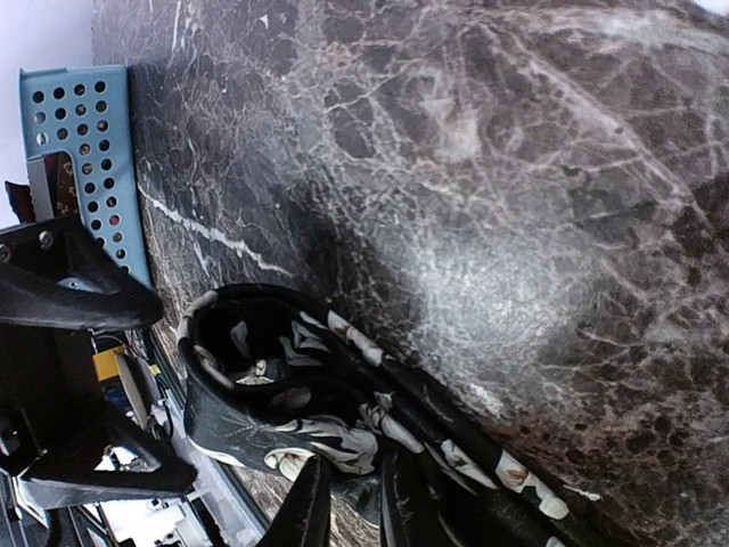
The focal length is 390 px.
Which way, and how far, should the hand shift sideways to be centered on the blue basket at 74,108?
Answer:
Left by 198 mm.
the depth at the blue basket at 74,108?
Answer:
209 mm.
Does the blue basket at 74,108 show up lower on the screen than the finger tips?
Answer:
No.
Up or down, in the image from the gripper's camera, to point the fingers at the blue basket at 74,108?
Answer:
Up.
